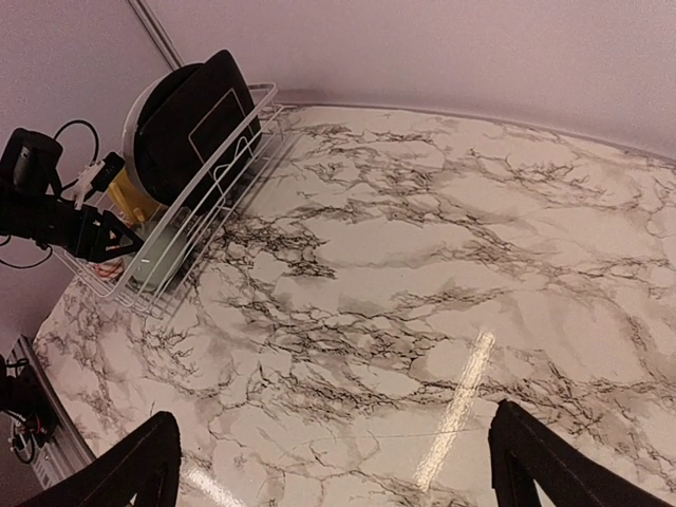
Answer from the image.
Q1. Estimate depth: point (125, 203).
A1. 21.1in

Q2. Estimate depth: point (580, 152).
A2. 16.1in

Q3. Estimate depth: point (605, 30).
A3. 11.7in

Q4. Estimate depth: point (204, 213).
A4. 22.2in

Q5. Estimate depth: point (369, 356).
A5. 14.2in

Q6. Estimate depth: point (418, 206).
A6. 17.7in

